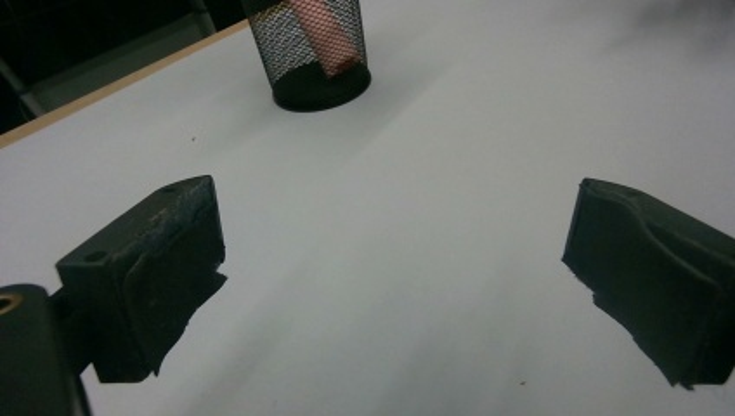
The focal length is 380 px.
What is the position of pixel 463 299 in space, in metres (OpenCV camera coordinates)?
(0.040, 0.038, 0.155)

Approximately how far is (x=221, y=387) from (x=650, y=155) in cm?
23.7

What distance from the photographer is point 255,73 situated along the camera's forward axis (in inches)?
14.45

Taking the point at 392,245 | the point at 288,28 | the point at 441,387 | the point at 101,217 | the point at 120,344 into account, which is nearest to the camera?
the point at 120,344

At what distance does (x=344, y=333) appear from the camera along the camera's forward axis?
15.2 cm

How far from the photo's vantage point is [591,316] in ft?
0.464

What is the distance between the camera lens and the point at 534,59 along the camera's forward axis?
301 mm

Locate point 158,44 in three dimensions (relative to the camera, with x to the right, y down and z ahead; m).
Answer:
(-0.899, -0.706, 1.606)

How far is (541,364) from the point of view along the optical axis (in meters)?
0.132

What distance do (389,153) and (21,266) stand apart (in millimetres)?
221

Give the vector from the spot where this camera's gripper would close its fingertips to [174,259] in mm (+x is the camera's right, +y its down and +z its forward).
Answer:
(-49, 8, -35)

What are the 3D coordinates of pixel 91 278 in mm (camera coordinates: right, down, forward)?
(-45, 11, 61)

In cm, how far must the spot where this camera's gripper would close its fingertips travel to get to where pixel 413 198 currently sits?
9.4

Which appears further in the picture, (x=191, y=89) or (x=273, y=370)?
(x=191, y=89)

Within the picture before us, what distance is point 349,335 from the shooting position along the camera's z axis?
0.151 metres

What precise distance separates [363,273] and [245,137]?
0.160 meters

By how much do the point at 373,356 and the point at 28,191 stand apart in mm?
285

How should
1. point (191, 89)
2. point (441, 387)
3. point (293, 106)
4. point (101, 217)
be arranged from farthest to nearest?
point (191, 89)
point (293, 106)
point (101, 217)
point (441, 387)

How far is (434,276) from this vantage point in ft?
0.543

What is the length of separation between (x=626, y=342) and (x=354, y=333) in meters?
0.099

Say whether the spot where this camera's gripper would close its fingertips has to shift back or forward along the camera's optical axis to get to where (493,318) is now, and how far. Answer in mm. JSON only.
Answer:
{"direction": "forward", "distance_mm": 36}

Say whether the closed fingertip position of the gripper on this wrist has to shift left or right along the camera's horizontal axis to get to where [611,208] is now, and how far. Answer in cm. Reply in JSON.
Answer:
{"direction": "right", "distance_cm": 3.8}

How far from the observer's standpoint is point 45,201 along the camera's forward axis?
0.839ft

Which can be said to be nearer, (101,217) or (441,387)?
(441,387)

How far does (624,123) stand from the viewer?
0.734ft

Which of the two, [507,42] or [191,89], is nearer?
[507,42]

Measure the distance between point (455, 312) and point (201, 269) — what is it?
102mm
